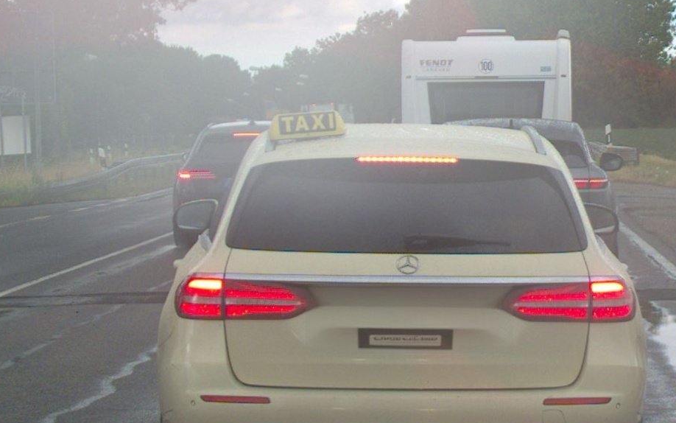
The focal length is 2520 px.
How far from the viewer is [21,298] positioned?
72.6 ft

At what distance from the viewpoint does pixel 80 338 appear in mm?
17192

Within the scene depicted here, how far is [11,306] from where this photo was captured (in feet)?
68.1

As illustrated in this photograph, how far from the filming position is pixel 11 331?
18.4 metres

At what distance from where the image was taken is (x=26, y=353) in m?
16.5
